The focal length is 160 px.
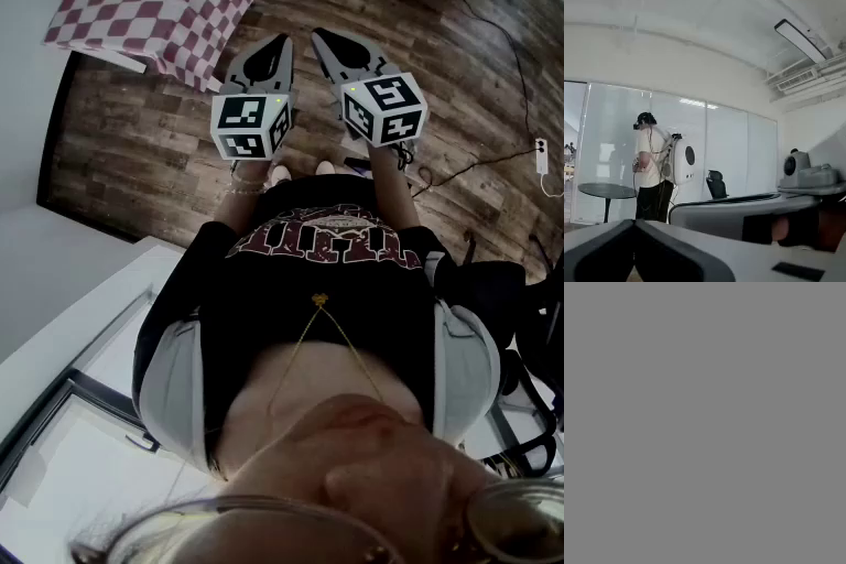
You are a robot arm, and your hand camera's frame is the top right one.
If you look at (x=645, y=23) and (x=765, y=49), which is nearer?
(x=645, y=23)

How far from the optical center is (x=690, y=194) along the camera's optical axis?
9.202 feet

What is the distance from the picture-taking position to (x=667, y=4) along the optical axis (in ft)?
6.625

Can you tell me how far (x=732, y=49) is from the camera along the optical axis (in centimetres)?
319.5

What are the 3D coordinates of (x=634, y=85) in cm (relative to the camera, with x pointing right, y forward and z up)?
(-111.4, 234.6, 95.5)

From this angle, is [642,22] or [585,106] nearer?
[585,106]

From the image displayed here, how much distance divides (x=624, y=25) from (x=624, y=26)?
19mm

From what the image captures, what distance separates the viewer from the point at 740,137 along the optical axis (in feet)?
11.510

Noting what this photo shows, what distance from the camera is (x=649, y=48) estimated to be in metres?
2.535

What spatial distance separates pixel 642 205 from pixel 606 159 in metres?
1.133

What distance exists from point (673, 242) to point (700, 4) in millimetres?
3035

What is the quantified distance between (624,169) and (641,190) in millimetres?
980

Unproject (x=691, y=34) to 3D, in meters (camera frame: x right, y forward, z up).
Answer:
(-0.092, 2.689, 1.957)

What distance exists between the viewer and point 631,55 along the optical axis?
2.341 meters

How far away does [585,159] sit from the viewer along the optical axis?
6.111 feet

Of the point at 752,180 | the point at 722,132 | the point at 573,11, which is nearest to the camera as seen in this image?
the point at 573,11

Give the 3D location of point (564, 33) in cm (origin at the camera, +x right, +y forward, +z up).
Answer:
(-222.4, 166.5, 202.9)

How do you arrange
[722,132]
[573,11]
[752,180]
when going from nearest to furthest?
[573,11]
[722,132]
[752,180]

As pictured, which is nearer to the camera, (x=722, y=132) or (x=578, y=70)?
(x=578, y=70)

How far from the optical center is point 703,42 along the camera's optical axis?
9.577 feet

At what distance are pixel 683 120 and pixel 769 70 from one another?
2564 mm

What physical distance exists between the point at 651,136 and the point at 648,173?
1.218ft

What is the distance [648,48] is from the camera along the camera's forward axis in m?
2.526
